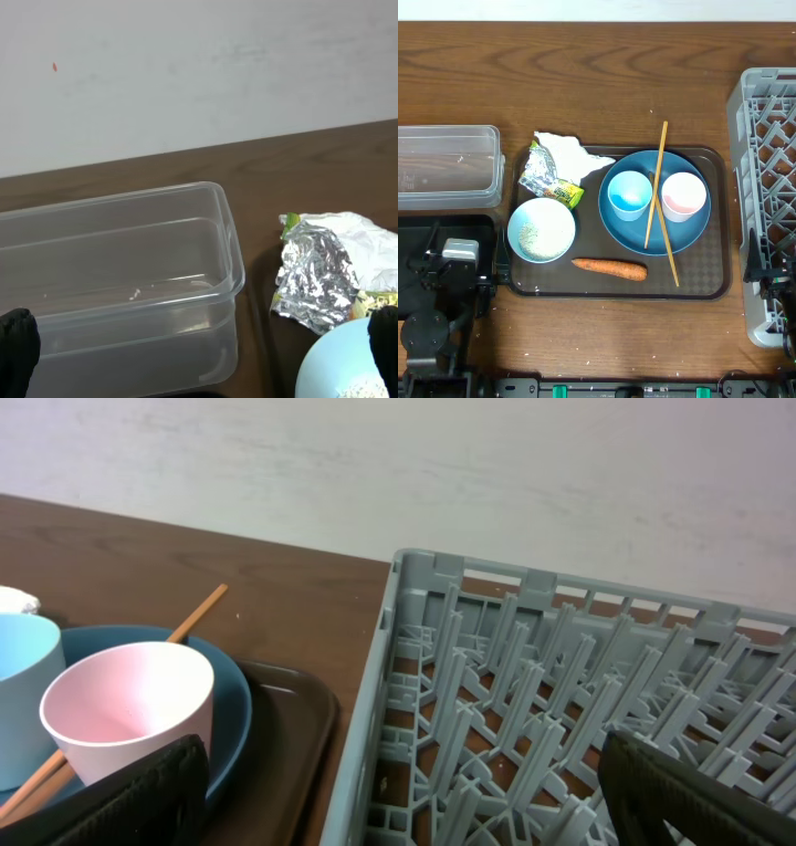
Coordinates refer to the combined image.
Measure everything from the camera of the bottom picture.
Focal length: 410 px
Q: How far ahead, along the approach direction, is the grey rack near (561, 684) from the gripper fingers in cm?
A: Looks like 21.5 centimetres.
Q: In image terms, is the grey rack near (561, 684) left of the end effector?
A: no
